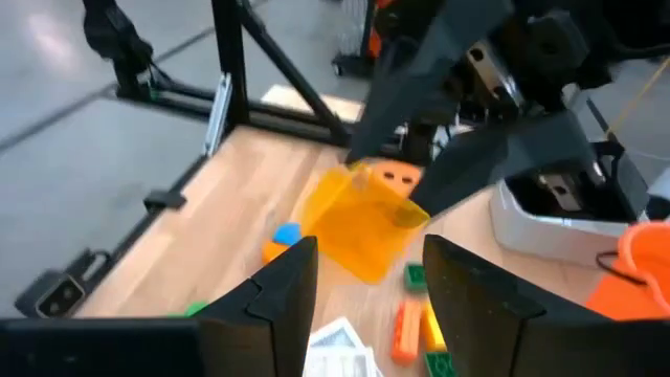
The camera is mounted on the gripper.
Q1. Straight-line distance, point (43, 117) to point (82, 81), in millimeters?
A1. 481 mm

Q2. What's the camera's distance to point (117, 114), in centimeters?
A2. 208.9 cm

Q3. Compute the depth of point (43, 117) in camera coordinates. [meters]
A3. 2.013 m

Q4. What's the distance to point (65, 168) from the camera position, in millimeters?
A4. 1721 mm

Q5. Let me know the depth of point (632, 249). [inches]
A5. 15.6 in

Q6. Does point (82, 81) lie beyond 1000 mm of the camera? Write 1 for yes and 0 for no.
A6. 1

